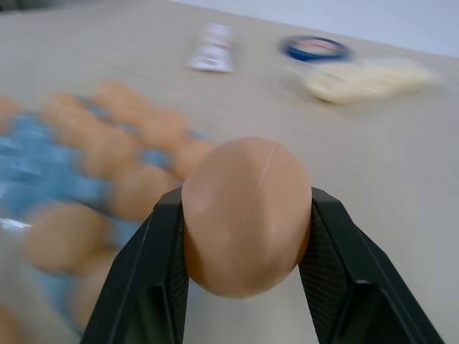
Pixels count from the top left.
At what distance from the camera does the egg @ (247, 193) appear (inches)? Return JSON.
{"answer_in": 2.8}
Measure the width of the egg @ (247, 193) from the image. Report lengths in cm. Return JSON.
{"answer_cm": 3.3}
